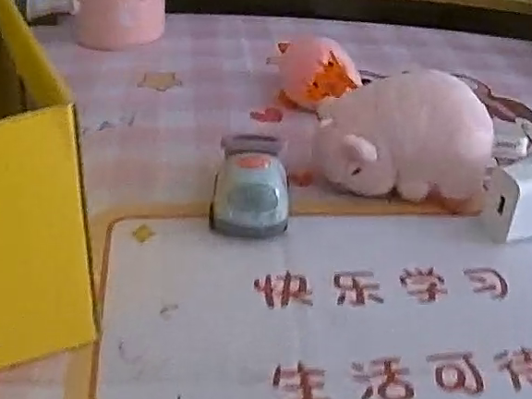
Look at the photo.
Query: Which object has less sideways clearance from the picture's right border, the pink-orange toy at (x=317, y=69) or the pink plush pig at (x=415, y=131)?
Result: The pink plush pig.
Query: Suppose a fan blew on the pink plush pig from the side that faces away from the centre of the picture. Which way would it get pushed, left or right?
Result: Left.
